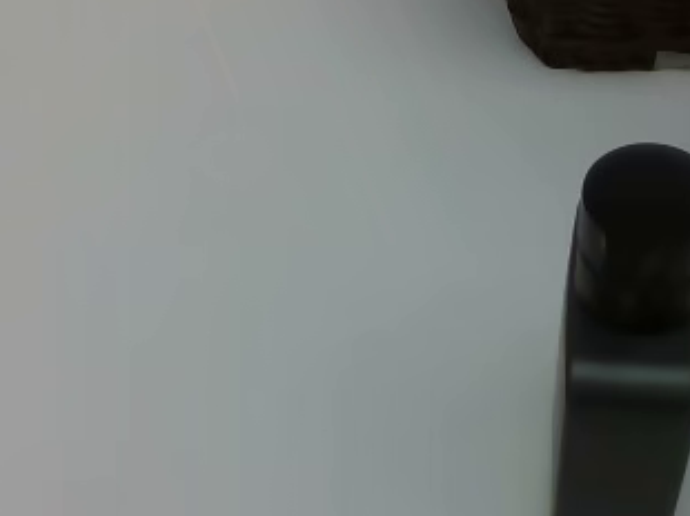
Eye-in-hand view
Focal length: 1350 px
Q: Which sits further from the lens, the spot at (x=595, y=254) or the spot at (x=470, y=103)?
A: the spot at (x=470, y=103)
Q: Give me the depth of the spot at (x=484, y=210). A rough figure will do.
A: 469 millimetres
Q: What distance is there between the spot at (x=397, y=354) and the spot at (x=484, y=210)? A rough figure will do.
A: 68 millimetres
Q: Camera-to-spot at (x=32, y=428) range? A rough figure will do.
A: 421 millimetres
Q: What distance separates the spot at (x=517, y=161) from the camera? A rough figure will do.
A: 483 millimetres
